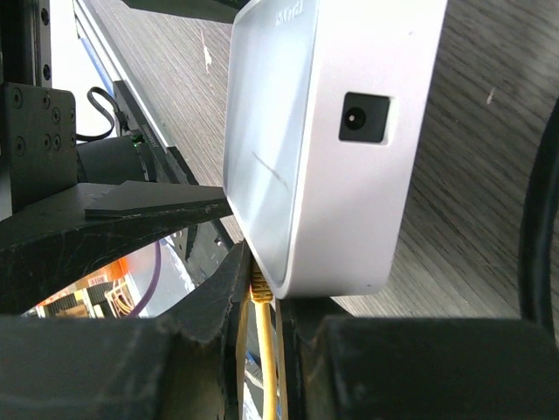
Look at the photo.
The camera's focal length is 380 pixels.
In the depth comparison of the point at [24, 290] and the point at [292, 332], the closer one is the point at [292, 332].
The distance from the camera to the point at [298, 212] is 7.5 centimetres.
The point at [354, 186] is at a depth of 7.3 centimetres.
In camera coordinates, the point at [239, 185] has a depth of 12.2 centimetres.
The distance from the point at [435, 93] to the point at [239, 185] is 6.4 centimetres.
